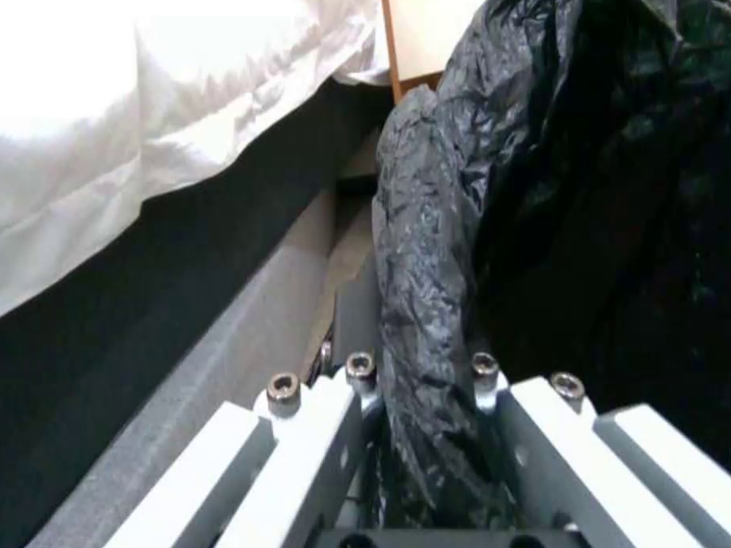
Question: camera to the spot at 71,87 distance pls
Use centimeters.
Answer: 21.2 cm

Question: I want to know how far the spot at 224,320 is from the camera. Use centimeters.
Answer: 43.4 cm

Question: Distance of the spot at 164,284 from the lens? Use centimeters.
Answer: 35.0 cm

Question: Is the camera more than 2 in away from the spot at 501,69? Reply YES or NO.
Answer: YES

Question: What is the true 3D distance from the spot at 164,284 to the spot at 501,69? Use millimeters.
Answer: 326 mm

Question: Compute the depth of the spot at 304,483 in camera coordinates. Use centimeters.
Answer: 7.1 cm

